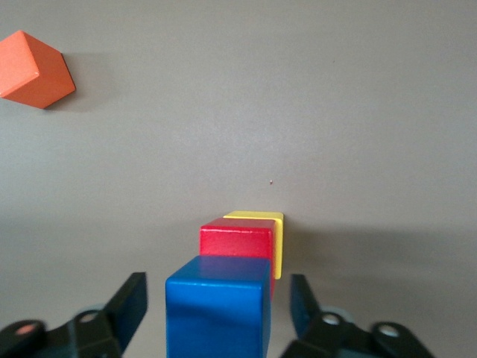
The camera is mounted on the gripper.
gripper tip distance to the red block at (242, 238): 3 centimetres
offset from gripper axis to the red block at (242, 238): 1 centimetre right and 2 centimetres up
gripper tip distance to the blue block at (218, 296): 3 centimetres
